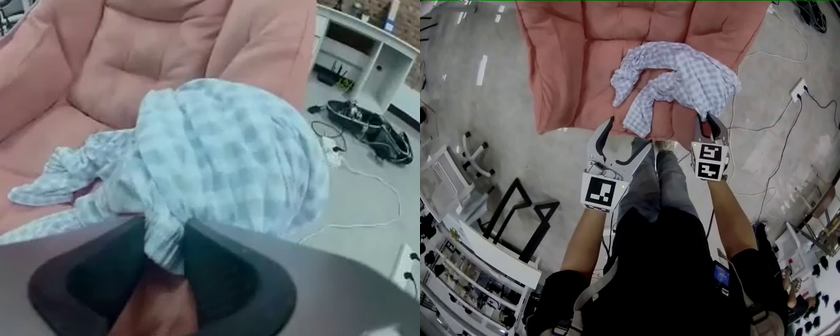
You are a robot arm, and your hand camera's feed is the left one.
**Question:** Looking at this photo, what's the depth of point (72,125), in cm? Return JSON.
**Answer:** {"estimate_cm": 36.7}

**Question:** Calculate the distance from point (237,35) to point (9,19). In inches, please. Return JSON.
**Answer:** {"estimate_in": 119.7}

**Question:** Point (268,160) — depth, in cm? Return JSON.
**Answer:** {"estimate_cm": 14.6}

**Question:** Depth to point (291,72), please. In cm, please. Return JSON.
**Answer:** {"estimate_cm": 19.3}

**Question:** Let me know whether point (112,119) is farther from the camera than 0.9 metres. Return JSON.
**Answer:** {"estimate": false}

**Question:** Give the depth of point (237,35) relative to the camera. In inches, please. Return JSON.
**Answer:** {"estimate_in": 10.0}

